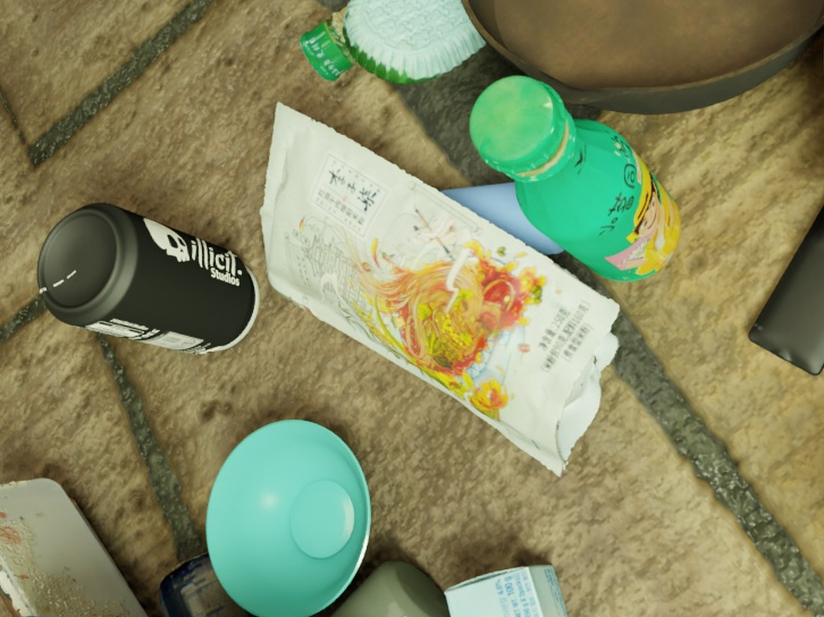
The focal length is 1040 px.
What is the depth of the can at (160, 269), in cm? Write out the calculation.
Opposite edges: (41, 246), (255, 317)
Real size: about 15.4 cm
Apparent size = sqrt((255 - 41)^2 + (317 - 246)^2) = 225 px
Distance from the camera = focal length * real size / apparent size = 1040 * 15.4 / 225 = 71.2 cm
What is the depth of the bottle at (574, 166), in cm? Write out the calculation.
Opposite edges: (480, 94), (667, 262)
Real size: about 13.7 cm
Apparent size = sqrt((667 - 480)^2 + (262 - 94)^2) = 251 px
Distance from the camera = focal length * real size / apparent size = 1040 * 13.7 / 251 = 56.8 cm
